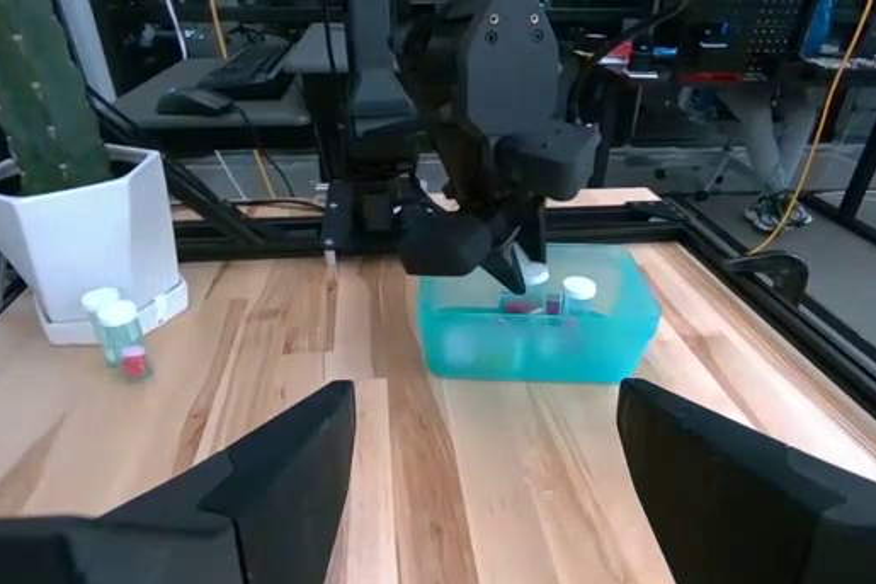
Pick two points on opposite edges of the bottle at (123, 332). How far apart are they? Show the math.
Real span ~ 6.5 cm
Edge pixels: (113, 302), (139, 381)
Span in the image = sqrt((139 - 113)**2 + (381 - 302)**2) = 83 px
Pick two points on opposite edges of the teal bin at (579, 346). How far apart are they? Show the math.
Real span ~ 17.7 cm
Edge pixels: (419, 313), (660, 313)
Span in the image = 660 - 419 = 241 px
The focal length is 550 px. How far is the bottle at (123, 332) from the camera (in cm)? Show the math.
Distance = focal length * real span / span in the image = 550 * 6.5 / 83 = 43.1 cm
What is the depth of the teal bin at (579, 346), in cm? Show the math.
Distance = focal length * real span / span in the image = 550 * 17.7 / 241 = 40.4 cm
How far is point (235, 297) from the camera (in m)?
0.529
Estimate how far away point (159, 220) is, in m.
0.460
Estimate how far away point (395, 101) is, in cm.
53.7
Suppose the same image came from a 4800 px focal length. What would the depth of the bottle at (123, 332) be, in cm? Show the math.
Distance = focal length * real span / span in the image = 4800 * 6.5 / 83 = 375.9 cm
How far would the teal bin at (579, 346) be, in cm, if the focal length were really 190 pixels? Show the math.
Distance = focal length * real span / span in the image = 190 * 17.7 / 241 = 14.0 cm
